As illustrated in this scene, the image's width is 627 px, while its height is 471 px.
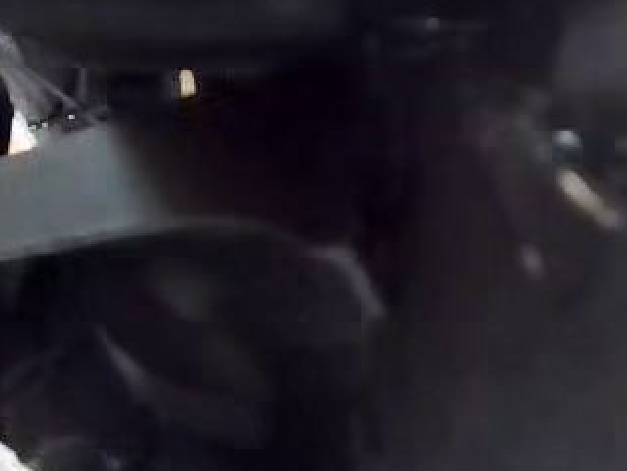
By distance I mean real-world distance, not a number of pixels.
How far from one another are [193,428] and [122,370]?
1.7 cm

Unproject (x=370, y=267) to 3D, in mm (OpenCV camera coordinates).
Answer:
(6, 3, 65)

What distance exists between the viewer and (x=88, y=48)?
5.6 centimetres

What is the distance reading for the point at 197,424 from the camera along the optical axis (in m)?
0.112

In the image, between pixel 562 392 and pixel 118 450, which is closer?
pixel 562 392

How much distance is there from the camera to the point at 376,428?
0.076m

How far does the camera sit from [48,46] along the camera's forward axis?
0.057m

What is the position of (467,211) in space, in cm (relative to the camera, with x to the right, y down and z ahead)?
(1.4, -0.2, 5.5)

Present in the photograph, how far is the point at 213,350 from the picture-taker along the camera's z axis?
0.105 metres

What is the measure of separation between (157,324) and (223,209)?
1.76 inches

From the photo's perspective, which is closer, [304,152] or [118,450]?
[304,152]

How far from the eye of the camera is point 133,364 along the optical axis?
0.111 m

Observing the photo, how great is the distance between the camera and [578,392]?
56 millimetres

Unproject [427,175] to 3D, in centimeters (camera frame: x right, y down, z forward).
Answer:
(1.1, -0.6, 5.6)

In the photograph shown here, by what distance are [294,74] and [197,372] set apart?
6.3 cm

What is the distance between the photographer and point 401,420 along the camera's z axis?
0.229 feet

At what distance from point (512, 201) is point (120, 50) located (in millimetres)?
39

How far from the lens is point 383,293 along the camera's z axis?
0.065 m

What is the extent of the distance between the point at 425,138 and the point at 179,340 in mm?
68

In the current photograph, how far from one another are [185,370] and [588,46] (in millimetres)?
86

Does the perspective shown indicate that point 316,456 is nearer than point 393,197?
No
